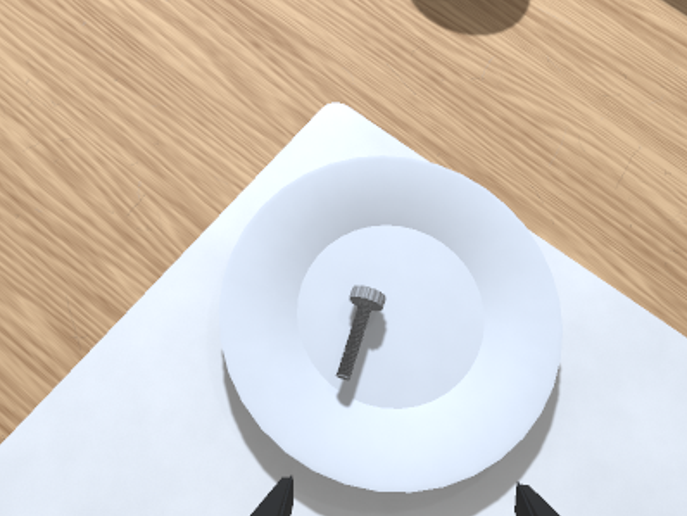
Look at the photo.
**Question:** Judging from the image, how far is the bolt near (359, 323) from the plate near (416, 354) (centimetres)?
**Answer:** approximately 3.8 cm

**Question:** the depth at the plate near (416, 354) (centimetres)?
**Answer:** approximately 28.9 cm

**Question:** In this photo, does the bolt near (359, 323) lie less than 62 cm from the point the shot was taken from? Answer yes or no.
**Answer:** yes

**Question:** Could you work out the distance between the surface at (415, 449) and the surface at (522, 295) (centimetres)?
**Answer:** approximately 10.5 cm

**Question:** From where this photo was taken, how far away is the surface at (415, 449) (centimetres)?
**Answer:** approximately 26.4 cm

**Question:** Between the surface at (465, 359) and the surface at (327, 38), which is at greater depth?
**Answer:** the surface at (327, 38)

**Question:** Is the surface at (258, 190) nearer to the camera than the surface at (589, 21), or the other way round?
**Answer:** the surface at (258, 190)

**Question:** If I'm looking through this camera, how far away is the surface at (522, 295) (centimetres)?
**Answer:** approximately 29.8 cm

